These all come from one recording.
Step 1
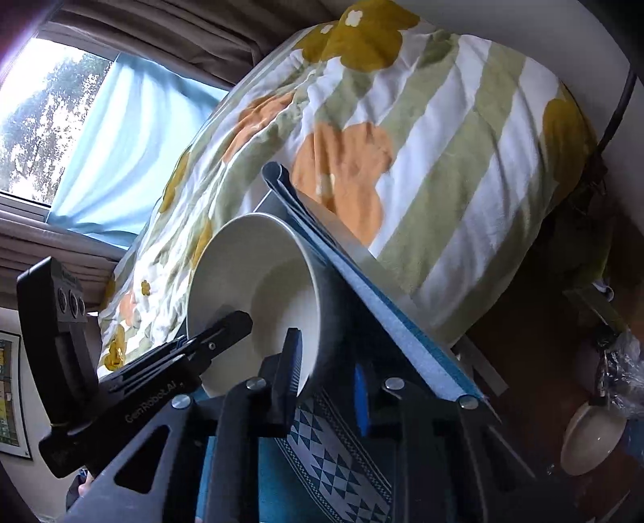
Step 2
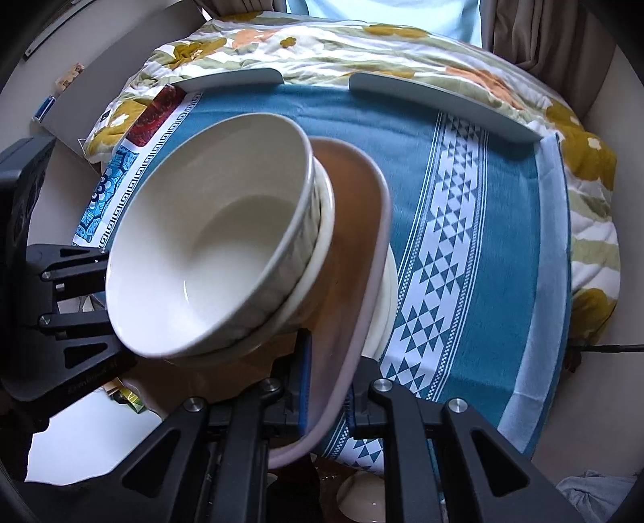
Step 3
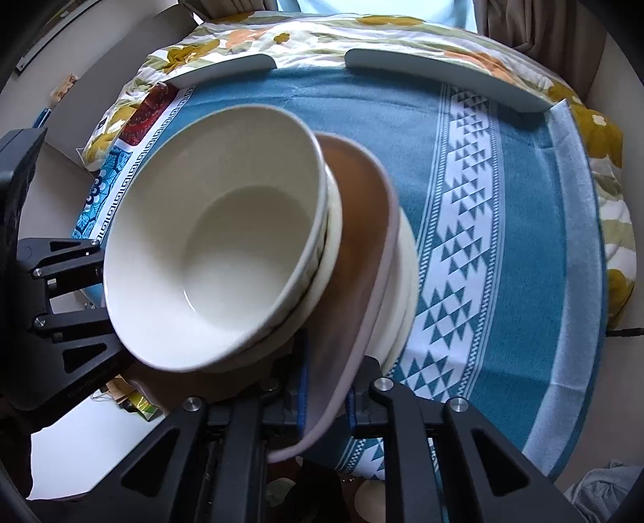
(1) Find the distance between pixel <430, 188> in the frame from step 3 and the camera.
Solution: It's 17.6 cm away.
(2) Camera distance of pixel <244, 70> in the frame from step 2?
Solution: Somewhere near 27.2 cm.
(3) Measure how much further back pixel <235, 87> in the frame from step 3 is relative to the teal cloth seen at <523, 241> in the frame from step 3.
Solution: Roughly 12.3 cm farther from the camera.
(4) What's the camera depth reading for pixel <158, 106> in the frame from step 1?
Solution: Maybe 77.5 cm.
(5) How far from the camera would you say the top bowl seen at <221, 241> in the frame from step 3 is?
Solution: Approximately 12.9 cm.
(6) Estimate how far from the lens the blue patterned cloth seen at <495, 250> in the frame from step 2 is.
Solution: I'd estimate 19.0 cm.
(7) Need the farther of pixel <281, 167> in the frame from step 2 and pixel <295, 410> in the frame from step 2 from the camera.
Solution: Pixel <281, 167> in the frame from step 2 is deeper.
